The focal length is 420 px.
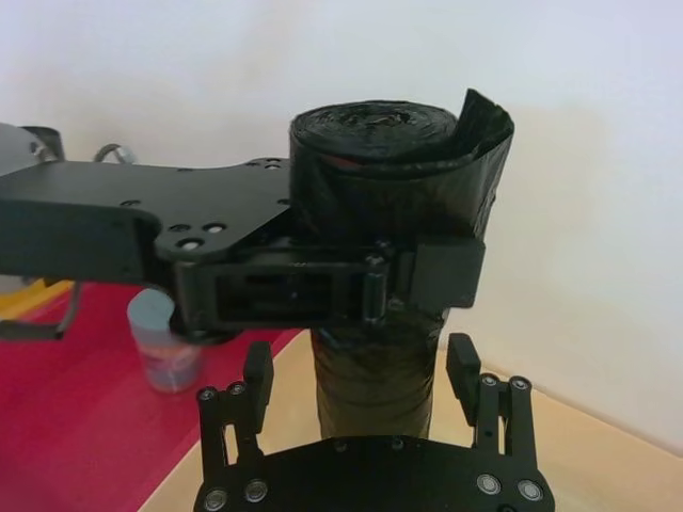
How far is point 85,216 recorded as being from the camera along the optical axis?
4.48 inches

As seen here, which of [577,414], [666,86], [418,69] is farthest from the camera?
[577,414]

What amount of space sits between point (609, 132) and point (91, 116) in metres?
0.445

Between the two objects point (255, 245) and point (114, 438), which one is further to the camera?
point (114, 438)

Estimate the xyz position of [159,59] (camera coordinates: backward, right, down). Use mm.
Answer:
(-341, -151, -162)

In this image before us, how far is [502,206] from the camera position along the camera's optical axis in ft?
0.866

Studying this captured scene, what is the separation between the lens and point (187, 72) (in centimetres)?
33.5

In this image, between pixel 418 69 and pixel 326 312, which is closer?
pixel 326 312

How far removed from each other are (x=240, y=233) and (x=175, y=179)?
5.0 cm

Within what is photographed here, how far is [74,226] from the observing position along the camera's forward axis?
115 millimetres

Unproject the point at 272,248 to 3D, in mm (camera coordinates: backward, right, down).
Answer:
(-104, -18, -2)

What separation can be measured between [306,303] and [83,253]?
68 millimetres

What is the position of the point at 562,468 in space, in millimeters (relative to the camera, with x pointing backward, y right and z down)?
(-298, 157, 153)

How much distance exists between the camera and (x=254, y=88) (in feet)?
1.025

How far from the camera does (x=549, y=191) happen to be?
24.7 centimetres

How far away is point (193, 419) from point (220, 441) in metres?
0.226

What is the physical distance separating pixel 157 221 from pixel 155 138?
325 mm

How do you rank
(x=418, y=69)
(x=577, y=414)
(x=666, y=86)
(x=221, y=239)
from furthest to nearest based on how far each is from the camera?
(x=577, y=414) > (x=418, y=69) > (x=666, y=86) > (x=221, y=239)

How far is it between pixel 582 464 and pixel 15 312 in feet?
1.391

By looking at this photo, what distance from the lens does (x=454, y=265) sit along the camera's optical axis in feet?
0.358

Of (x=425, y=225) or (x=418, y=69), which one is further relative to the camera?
(x=418, y=69)

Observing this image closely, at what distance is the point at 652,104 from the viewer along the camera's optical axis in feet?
0.681

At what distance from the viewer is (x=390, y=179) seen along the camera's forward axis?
0.315 ft
